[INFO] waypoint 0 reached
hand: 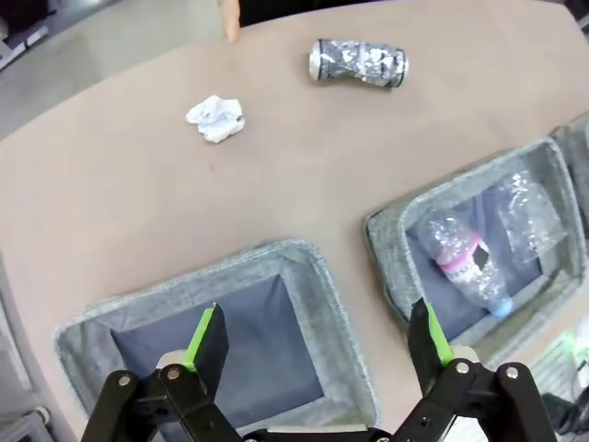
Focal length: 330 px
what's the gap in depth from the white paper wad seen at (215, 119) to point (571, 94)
Roughly 96 mm.
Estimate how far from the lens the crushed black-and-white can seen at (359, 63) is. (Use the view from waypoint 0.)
Roughly 347 mm.
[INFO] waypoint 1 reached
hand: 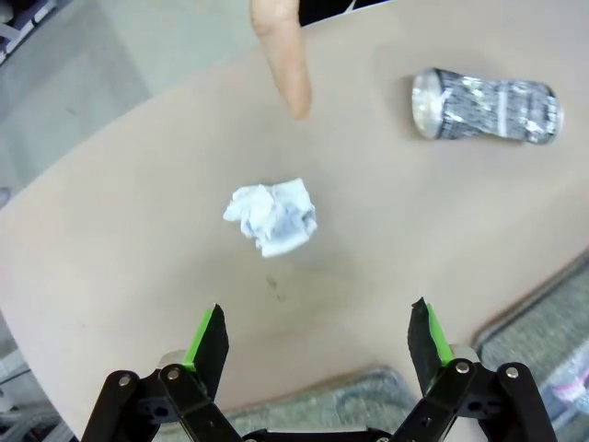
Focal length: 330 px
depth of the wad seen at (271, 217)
Roughly 223 mm.
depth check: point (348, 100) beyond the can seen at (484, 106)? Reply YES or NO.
YES.
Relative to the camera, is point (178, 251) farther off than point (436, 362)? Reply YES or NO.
YES.
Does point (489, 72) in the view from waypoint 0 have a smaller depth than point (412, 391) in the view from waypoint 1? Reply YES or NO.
NO.
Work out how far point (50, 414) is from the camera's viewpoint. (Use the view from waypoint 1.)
Roughly 1031 mm.
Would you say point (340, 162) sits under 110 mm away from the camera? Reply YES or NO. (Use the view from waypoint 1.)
NO.
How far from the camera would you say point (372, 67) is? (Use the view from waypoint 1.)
Roughly 230 mm.
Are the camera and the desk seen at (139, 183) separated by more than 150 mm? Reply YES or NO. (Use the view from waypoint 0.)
YES.
